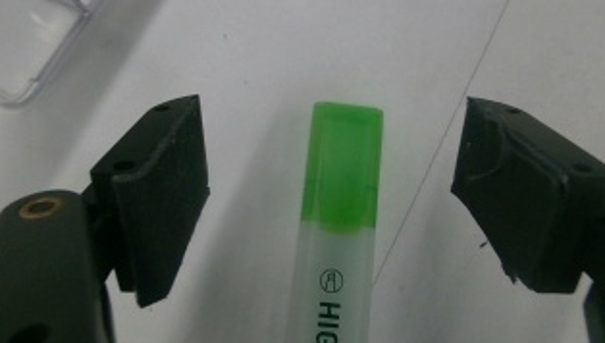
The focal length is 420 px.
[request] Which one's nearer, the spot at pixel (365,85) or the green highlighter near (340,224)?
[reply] The green highlighter near (340,224)
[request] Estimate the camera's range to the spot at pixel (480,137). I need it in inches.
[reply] 4in
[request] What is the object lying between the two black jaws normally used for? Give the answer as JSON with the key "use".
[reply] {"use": "marking or highlighting text on paper"}
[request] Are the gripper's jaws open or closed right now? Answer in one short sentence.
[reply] The gripper's jaws are open.
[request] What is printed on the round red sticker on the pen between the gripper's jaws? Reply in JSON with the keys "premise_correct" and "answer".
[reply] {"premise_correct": false, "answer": "There is no round red sticker on the pen; it has dark printing, including a circled symbol, directly on its pale barrel."}
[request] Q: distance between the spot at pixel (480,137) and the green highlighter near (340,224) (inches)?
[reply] 2in
